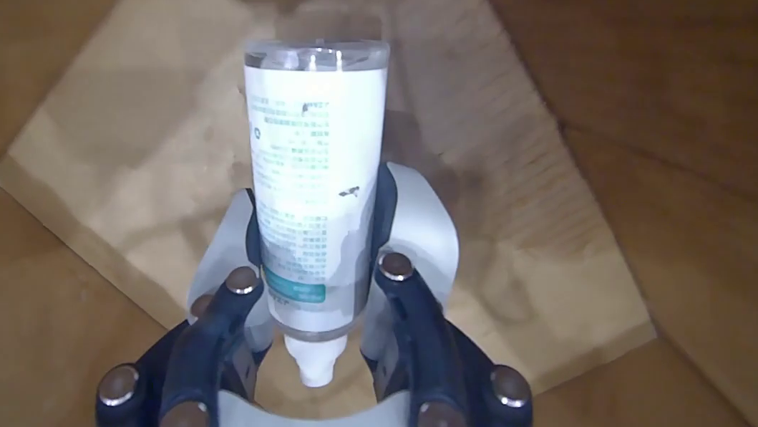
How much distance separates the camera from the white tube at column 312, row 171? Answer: Depth: 9 cm.
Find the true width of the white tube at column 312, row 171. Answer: About 3 cm.
